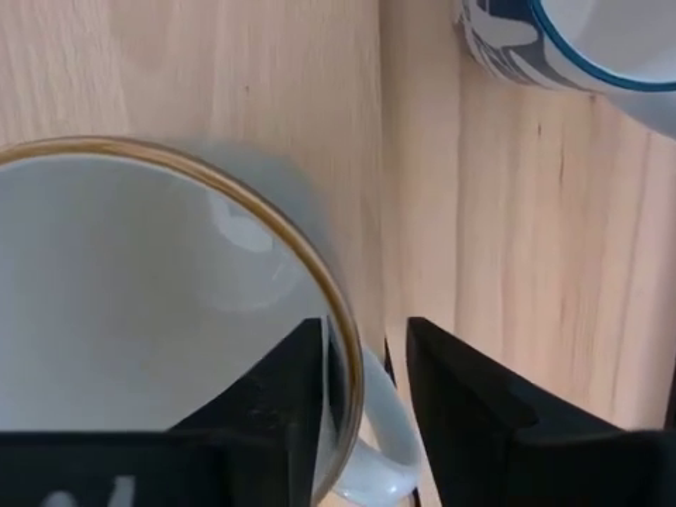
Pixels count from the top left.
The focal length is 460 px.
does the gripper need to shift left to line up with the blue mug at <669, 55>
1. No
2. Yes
1. No
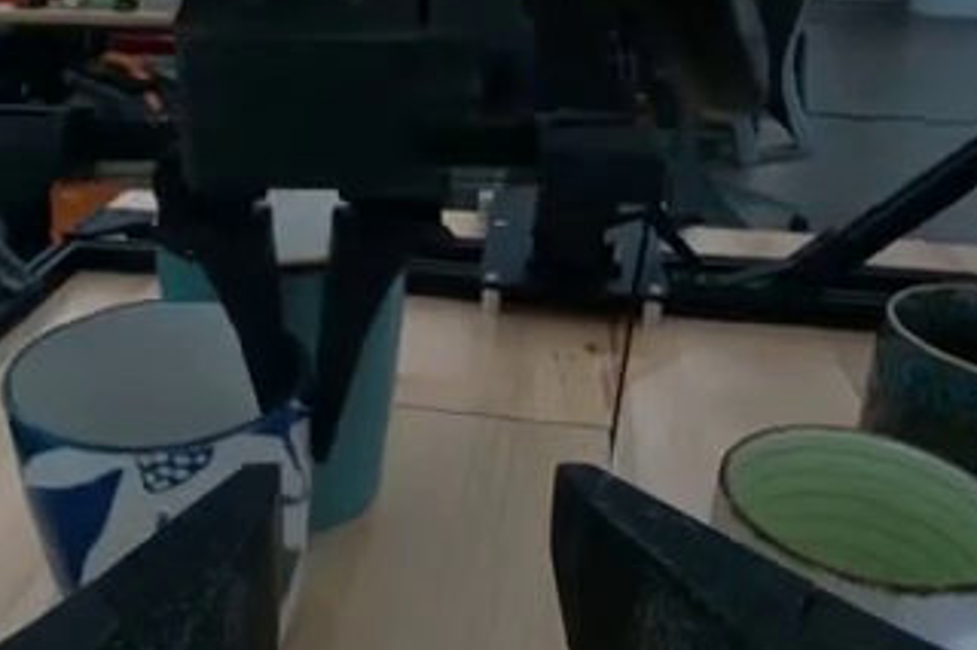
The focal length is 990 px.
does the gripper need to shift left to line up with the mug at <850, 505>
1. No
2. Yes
1. No
